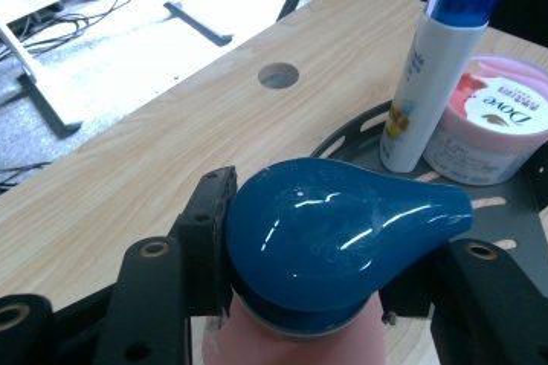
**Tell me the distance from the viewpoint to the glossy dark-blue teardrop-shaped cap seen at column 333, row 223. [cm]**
7.4cm

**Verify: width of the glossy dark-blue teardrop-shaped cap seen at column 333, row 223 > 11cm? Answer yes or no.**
no

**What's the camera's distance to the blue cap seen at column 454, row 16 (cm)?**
19.0cm

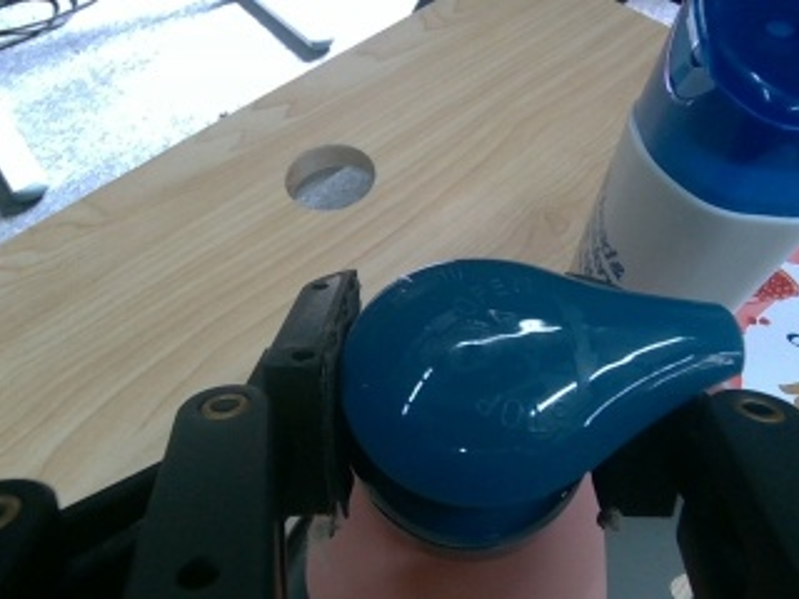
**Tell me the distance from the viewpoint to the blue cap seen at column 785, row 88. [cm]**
7.6cm

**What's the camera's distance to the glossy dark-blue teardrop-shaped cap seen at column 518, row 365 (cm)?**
7.3cm

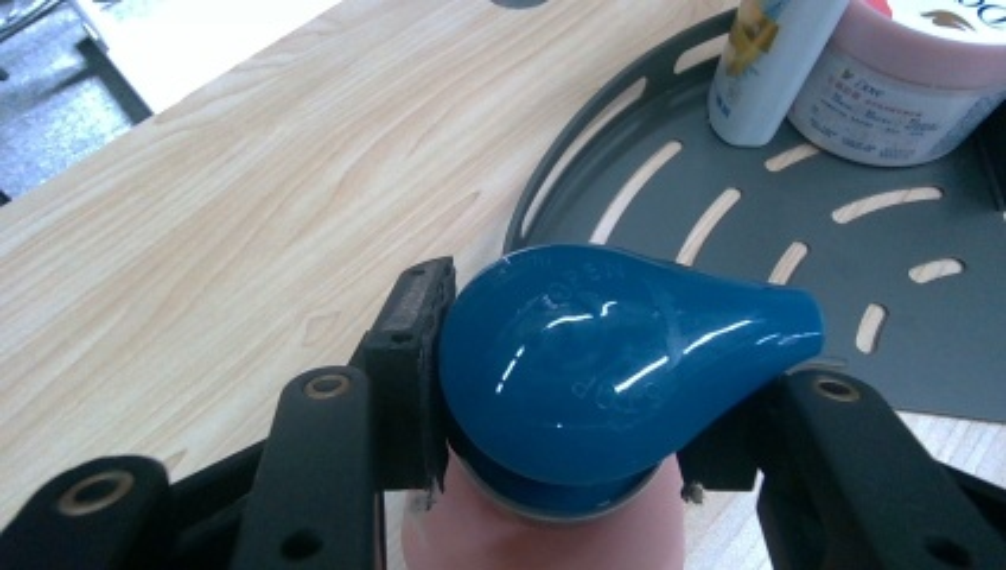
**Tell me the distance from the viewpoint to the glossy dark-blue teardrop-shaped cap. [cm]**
7.5cm

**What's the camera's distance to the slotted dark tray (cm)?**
20.8cm

